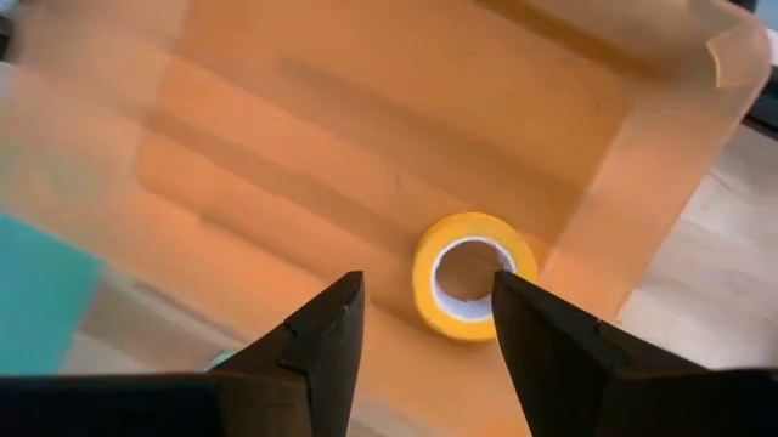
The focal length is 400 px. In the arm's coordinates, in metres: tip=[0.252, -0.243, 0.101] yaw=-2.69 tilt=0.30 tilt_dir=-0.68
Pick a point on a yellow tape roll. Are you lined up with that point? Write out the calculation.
Yellow tape roll: at (472, 273)
Where the gripper would land: (440, 243)
Gap right in the picture ~ 0.017 m
Gap up in the picture ~ -0.020 m
Picture right, in the arm's axes = (cos(yaw), sin(yaw)) = (cos(-2.69), sin(-2.69)) = (-0.900, -0.436)
Picture up, in the arm's axes = (-sin(yaw), cos(yaw)) = (0.436, -0.900)
Move = gap right * picture right + gap up * picture up = 0.017 * (-0.900, -0.436) + (-0.020) * (0.436, -0.900) = (-0.024, 0.011) m
Target = tip + move = (0.252, -0.243) + (-0.024, 0.011) = (0.228, -0.232) m
Distance to move = sqrt((-0.024)**2 + 0.011**2) = 0.026 m
Lined up (within 0.02 m)? 0.026 >= 0.02, so no
